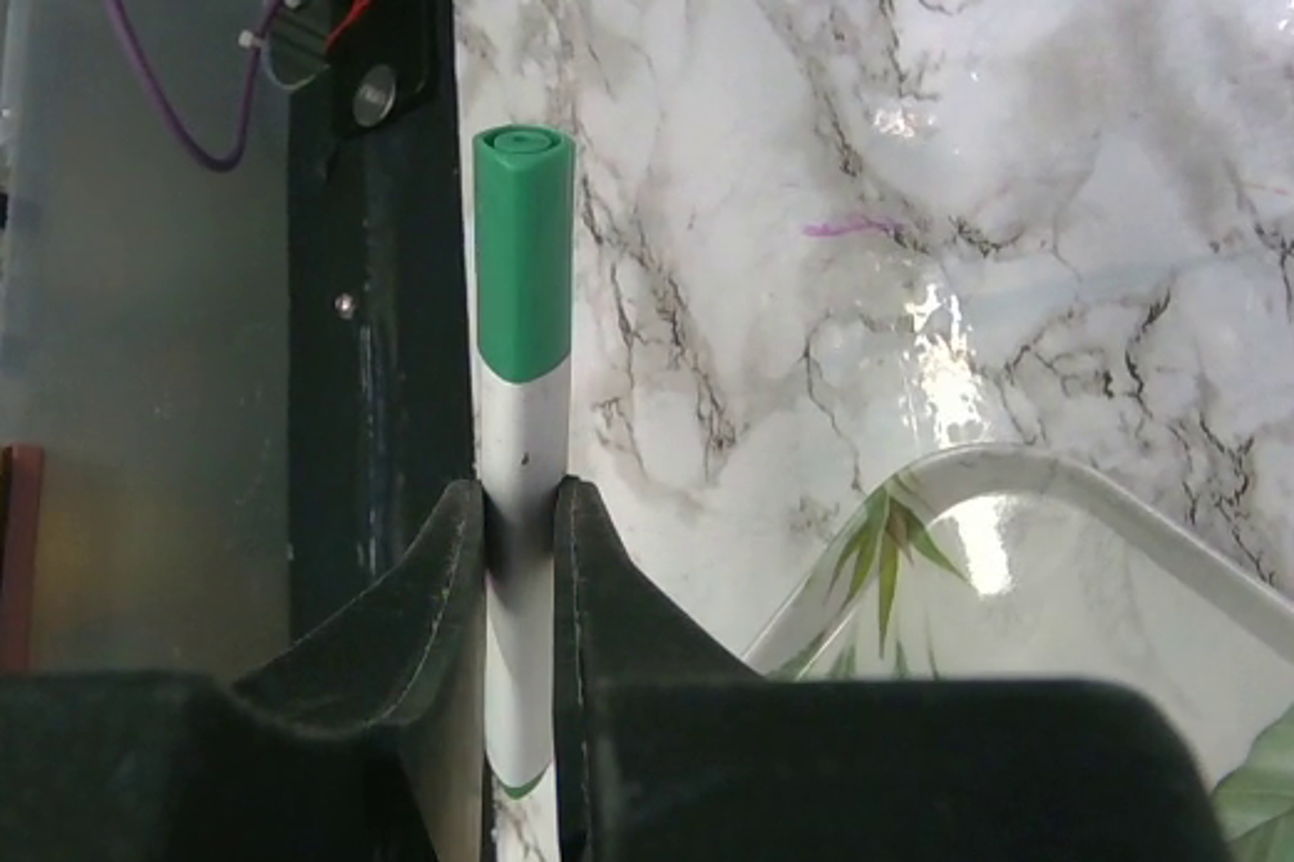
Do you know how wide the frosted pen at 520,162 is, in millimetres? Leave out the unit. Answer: 12
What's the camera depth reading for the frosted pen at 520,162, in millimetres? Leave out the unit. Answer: 112
